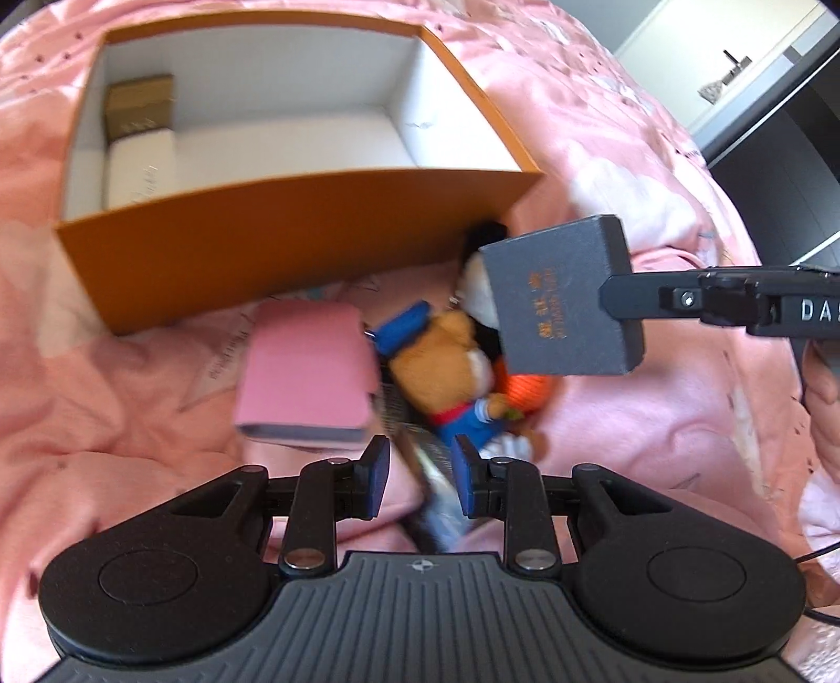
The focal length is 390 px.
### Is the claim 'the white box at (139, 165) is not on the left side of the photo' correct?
no

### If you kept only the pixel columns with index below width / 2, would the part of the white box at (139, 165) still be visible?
yes

